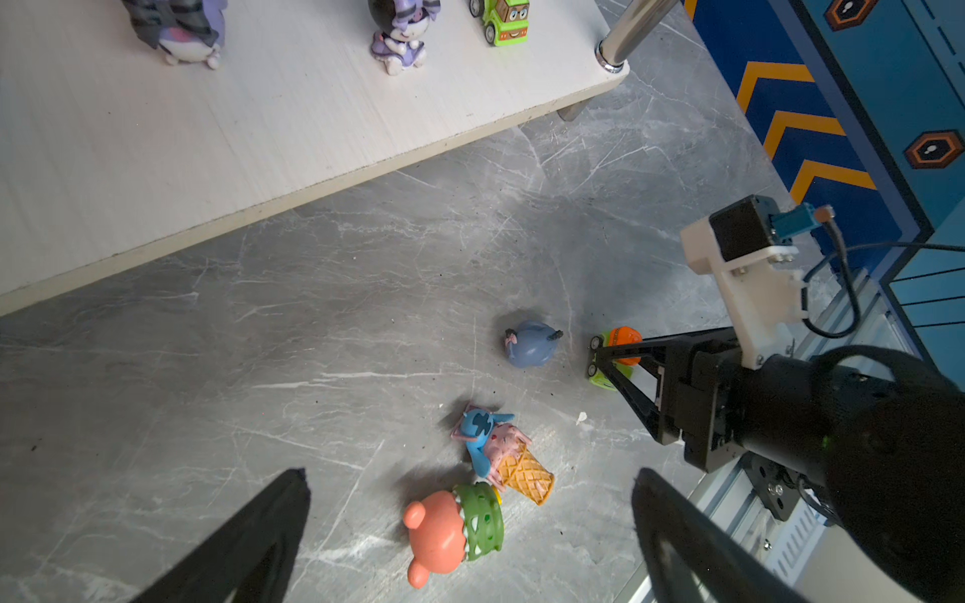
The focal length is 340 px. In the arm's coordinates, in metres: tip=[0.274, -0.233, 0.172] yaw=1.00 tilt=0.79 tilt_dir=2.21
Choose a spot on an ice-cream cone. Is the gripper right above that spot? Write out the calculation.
Ice-cream cone: at (524, 474)
Where the gripper would land: (391, 431)
Gap right in the image ≈ 0.086 m
Gap up in the image ≈ -0.027 m
Image right, in the arm's axes = (cos(yaw), sin(yaw)) = (cos(1.00), sin(1.00)) = (0.540, 0.841)
Image up, in the arm's axes = (-sin(yaw), cos(yaw)) = (-0.841, 0.540)
Move = gap right * image right + gap up * image up = 0.086 * (0.540, 0.841) + (-0.027) * (-0.841, 0.540) = (0.069, 0.058) m
Target = tip + move = (0.274, -0.233) + (0.069, 0.058) = (0.343, -0.175) m
Length of the move = sqrt(0.069^2 + 0.058^2) = 0.090 m
Lined up (within 0.02 m)? 0.090 >= 0.02, so no
